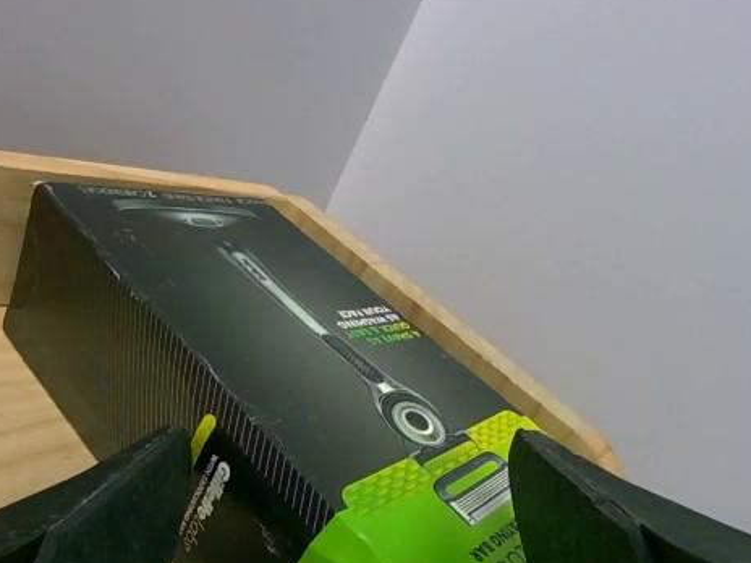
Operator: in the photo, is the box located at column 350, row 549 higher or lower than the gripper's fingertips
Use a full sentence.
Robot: The box located at column 350, row 549 is lower in the photo.
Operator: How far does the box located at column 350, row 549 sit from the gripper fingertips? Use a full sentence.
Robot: The box sits 1.2 in from the gripper's fingertips.
